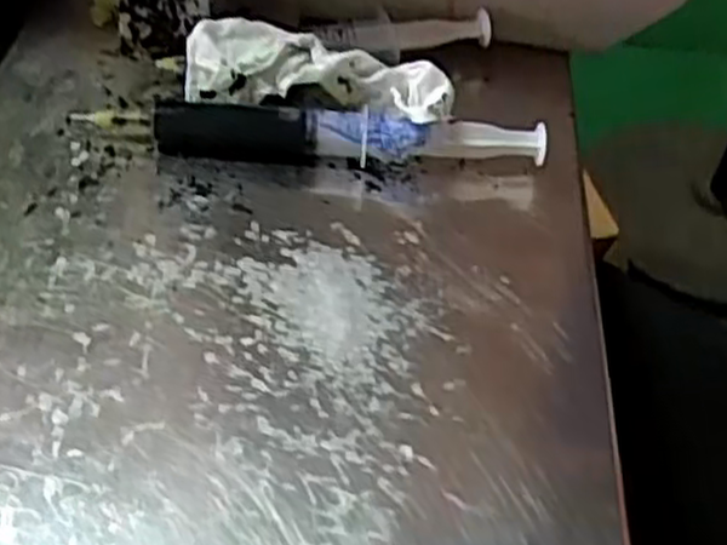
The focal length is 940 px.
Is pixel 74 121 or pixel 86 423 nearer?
pixel 86 423

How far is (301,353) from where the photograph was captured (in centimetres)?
29.4

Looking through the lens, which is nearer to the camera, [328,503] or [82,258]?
[328,503]

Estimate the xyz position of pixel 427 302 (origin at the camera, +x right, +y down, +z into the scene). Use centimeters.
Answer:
(2.1, 1.0, 31.4)

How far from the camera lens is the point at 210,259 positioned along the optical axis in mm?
318

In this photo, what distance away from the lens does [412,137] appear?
351mm

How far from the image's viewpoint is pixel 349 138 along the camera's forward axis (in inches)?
13.89

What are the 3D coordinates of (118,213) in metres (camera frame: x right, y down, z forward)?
(-0.086, -0.021, 0.330)

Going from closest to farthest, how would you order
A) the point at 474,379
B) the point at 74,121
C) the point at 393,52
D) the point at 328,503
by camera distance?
the point at 328,503
the point at 474,379
the point at 74,121
the point at 393,52

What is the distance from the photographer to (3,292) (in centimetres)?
30.1

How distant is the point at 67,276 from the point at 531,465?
159mm

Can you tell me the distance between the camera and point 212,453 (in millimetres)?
266

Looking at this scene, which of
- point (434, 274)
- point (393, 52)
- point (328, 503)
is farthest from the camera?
point (393, 52)

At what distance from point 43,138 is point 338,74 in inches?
4.54

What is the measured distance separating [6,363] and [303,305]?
0.303 feet

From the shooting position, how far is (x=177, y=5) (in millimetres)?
383

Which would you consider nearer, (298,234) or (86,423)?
(86,423)

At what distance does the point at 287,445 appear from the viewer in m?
0.270

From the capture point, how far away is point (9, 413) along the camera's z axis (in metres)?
0.270

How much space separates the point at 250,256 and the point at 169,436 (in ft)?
0.252

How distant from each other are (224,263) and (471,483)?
0.112m

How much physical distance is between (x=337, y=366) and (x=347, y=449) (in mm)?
30

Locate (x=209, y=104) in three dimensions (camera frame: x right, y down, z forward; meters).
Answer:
(-0.058, -0.063, 0.356)
